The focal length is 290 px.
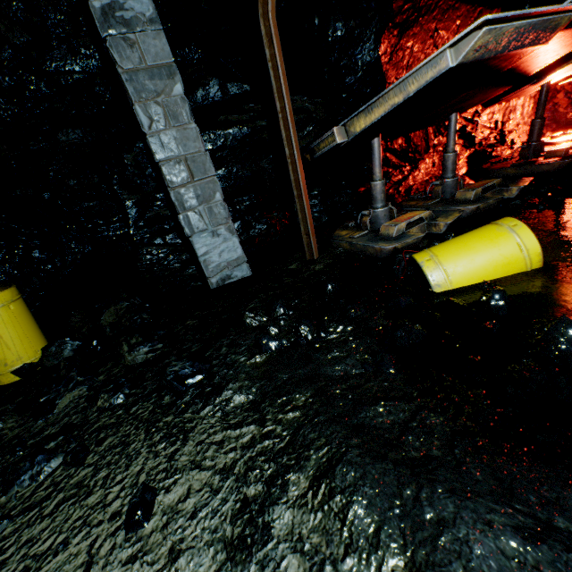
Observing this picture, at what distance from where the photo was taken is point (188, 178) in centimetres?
459

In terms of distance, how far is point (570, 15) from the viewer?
110 inches

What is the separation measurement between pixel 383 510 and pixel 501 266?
3041 millimetres

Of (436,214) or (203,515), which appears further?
(436,214)

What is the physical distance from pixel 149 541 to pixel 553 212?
629 cm

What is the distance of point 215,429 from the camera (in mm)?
2156

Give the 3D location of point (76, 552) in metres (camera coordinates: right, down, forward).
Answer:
(-1.12, 1.42, 1.52)

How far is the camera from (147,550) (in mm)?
1475

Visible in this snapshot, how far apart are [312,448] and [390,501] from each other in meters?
0.54

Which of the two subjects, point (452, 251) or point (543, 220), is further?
point (543, 220)

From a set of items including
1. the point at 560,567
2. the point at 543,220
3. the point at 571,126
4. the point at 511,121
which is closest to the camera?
the point at 560,567

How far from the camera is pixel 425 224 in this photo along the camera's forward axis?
15.4 ft

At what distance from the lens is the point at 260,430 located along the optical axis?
204cm

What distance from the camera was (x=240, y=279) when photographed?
5.29 m

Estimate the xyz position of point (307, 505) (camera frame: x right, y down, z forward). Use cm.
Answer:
(11, 111, 145)

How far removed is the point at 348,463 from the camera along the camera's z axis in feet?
5.08

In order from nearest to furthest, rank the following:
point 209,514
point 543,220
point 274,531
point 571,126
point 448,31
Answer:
1. point 274,531
2. point 209,514
3. point 543,220
4. point 448,31
5. point 571,126

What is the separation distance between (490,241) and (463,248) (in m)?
0.28

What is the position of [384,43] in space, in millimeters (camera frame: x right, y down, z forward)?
(1733, -4259, 5020)

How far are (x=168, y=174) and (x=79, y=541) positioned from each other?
432 centimetres

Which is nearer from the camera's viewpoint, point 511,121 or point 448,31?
point 448,31

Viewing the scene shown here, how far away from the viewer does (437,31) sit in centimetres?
560

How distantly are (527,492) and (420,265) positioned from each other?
253 centimetres
